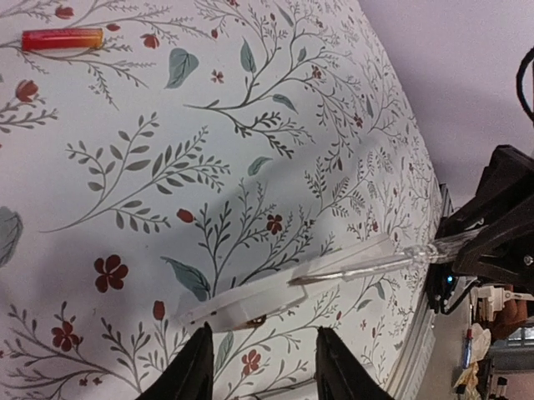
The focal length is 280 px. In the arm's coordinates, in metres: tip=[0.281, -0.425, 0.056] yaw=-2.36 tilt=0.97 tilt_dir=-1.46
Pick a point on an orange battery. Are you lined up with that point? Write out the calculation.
Orange battery: at (45, 39)
Going straight down, the gripper lands at: (223, 328)
Error right in the picture ≈ -0.099 m
Error up in the picture ≈ 0.121 m
Picture right, in the arm's axes = (cos(yaw), sin(yaw)) = (cos(-2.36), sin(-2.36)) = (-0.710, -0.704)
Picture up, in the arm's axes = (-sin(yaw), cos(yaw)) = (0.704, -0.710)
Move = error right * picture right + error up * picture up = -0.099 * (-0.710, -0.704) + 0.121 * (0.704, -0.710) = (0.155, -0.016) m
Goal = tip + move = (0.281, -0.425) + (0.155, -0.016) = (0.436, -0.441) m
Length of the move = sqrt(0.155^2 + (-0.016)^2) = 0.156 m
Lined up (within 0.02 m)? 0.156 >= 0.02, so no
